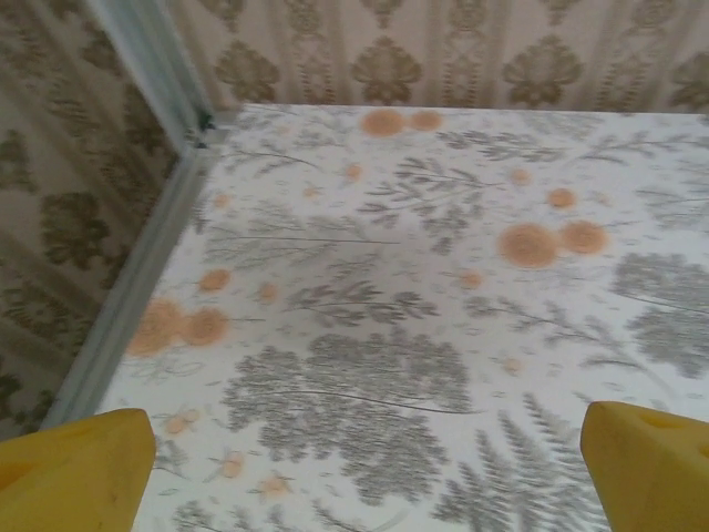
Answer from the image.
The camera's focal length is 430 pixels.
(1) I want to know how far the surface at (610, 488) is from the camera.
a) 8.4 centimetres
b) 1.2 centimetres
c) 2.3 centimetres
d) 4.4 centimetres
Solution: a)
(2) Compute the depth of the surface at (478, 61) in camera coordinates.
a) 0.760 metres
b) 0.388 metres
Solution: b)
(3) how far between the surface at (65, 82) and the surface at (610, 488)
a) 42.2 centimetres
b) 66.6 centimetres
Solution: a)
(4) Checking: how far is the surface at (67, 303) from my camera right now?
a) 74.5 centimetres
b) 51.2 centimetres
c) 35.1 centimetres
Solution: c)
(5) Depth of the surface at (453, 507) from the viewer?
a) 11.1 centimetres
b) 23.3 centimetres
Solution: b)
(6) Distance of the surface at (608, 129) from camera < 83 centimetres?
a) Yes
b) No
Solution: a)
